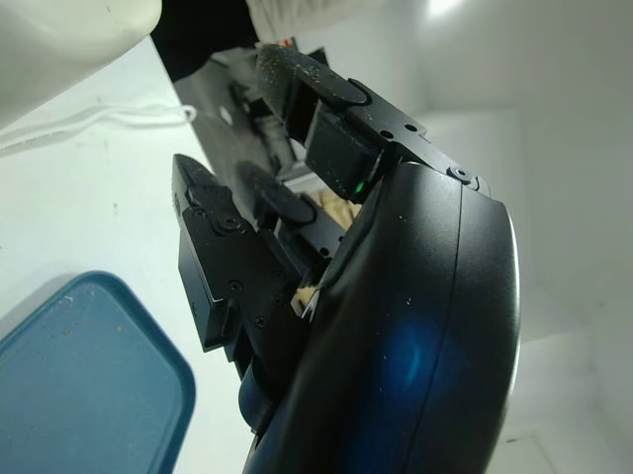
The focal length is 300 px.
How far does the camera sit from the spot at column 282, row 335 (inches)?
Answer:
approximately 2.6 in
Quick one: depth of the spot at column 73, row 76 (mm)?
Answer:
approximately 75 mm
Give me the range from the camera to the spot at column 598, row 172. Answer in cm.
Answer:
approximately 192.9 cm
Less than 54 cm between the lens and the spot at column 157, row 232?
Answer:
yep
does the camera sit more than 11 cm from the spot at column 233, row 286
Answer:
nope
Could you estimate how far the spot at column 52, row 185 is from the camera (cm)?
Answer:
approximately 22.5 cm
